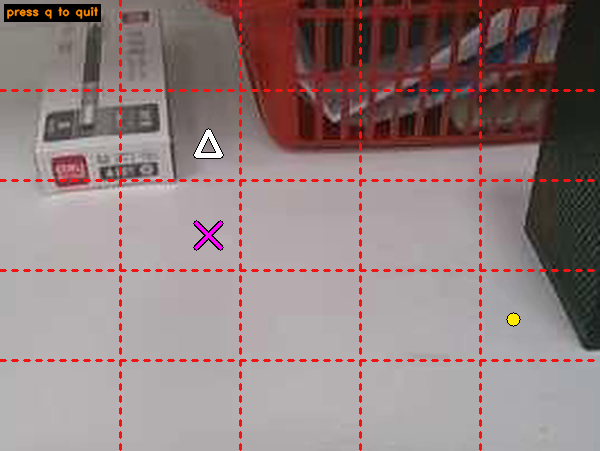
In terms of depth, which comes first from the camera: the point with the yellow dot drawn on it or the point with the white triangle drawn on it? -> the point with the yellow dot drawn on it
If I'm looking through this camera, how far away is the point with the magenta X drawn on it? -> 35.3 cm
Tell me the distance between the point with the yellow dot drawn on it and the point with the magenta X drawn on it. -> 12.2 cm
